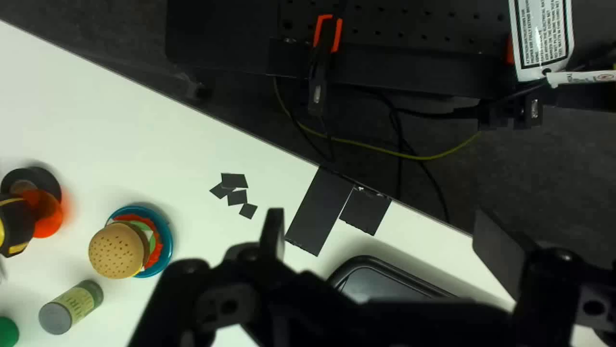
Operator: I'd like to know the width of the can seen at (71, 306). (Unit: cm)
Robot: Approximately 4.1 cm.
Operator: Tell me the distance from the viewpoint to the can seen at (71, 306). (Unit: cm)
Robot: Approximately 44.4 cm.
